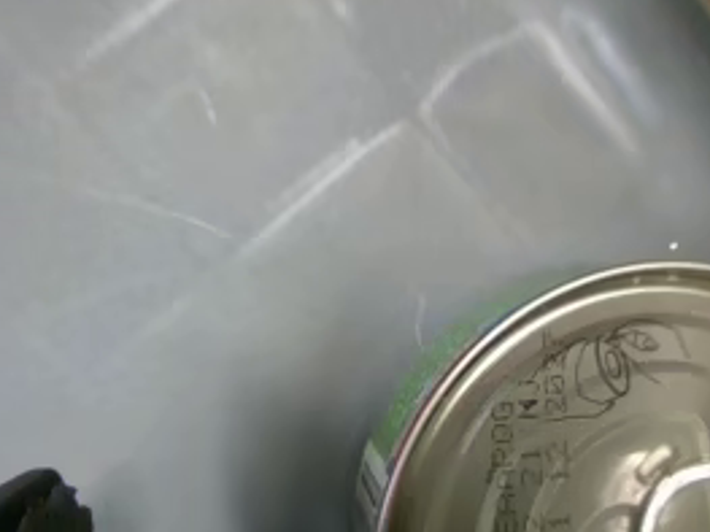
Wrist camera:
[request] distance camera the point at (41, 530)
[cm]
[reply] about 9.9 cm
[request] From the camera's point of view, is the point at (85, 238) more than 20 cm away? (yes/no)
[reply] no
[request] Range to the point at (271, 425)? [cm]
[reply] about 13.8 cm
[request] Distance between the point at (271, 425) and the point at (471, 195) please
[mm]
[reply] about 47 mm
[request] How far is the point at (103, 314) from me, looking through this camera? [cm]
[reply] about 13.7 cm
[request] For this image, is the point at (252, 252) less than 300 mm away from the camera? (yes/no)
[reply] yes
